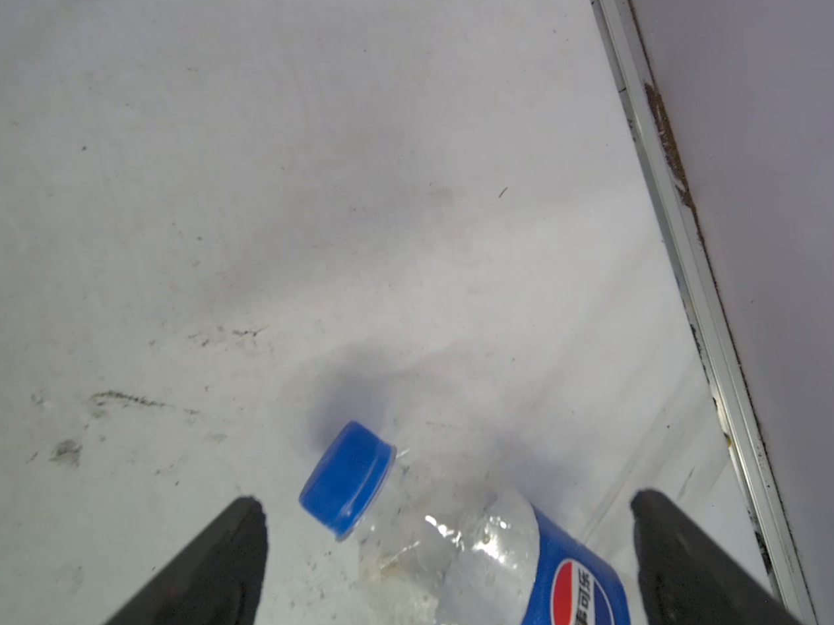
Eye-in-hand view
[request] Hey, how wide's the blue cap (millimeters)?
[reply] 20 mm
[request] How far off is the blue cap located at (x=344, y=482) from the blue-capped bottle located at (x=484, y=590) (millimeters)?
[reply] 56 mm
